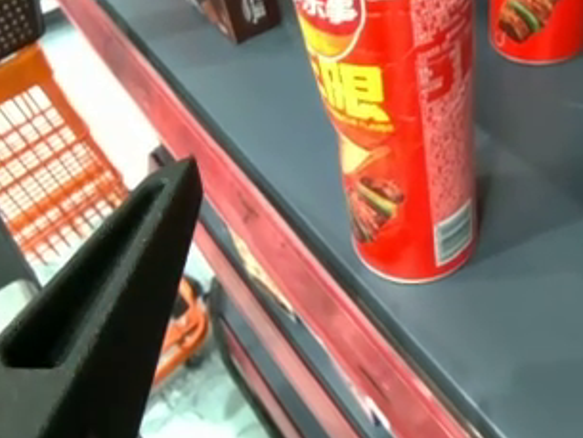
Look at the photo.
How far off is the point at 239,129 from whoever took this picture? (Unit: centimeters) 43.7 centimetres
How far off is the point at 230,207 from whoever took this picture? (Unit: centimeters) 43.0 centimetres
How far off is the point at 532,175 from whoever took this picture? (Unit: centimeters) 34.2 centimetres
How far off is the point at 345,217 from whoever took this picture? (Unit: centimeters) 36.4 centimetres
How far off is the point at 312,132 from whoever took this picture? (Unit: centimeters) 42.1 centimetres
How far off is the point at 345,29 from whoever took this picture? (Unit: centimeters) 22.0 centimetres
